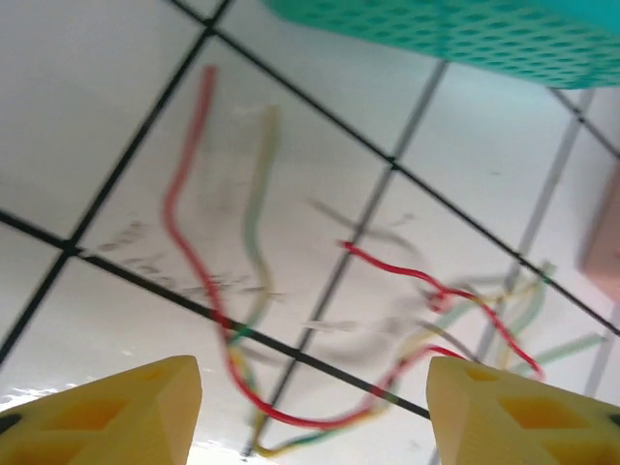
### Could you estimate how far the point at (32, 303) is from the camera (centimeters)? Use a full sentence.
The point at (32, 303) lies at roughly 13.2cm from the camera.

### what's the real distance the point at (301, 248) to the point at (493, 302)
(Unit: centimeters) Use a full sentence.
In the real scene, the point at (301, 248) and the point at (493, 302) are separated by 11.8cm, point to point.

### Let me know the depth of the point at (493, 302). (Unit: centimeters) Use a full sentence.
The distance from the camera to the point at (493, 302) is 21.1cm.

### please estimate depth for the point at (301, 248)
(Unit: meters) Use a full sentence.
The point at (301, 248) lies at roughly 0.168m from the camera.

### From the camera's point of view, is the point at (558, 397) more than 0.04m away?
Yes.

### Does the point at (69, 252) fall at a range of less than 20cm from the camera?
Yes.

